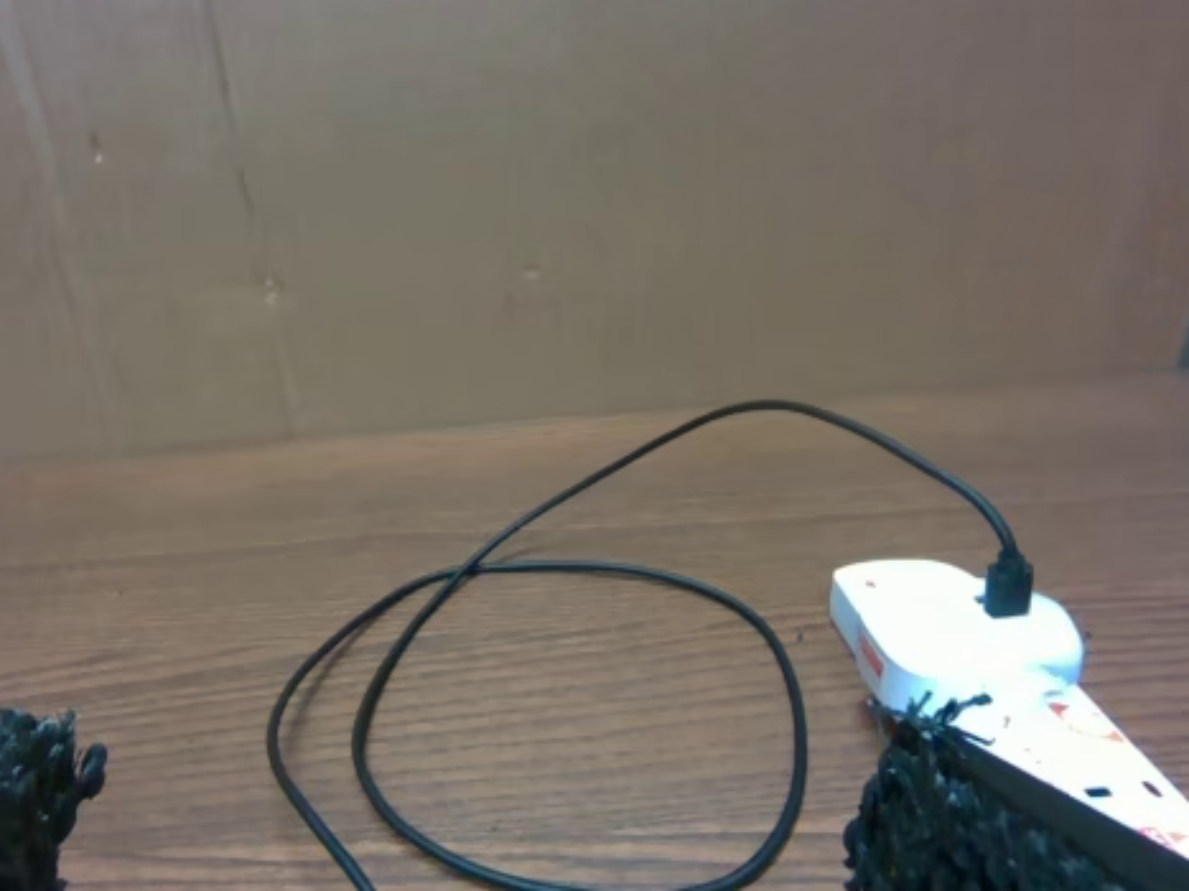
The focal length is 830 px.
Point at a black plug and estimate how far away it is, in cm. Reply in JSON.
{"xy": [1006, 602], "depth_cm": 29.2}
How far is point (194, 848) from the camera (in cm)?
30.9
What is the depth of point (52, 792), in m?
0.089
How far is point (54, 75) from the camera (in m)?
0.547
